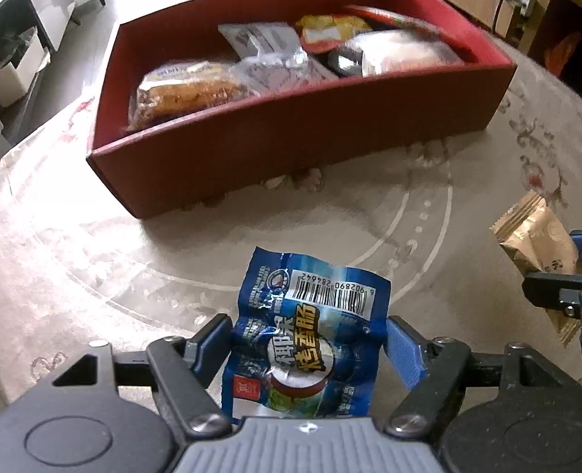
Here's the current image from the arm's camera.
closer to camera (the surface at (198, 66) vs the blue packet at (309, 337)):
the blue packet at (309, 337)
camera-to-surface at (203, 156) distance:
7 in
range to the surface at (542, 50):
14 in
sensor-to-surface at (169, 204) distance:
8 in
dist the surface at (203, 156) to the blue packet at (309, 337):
5 in
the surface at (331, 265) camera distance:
6 in
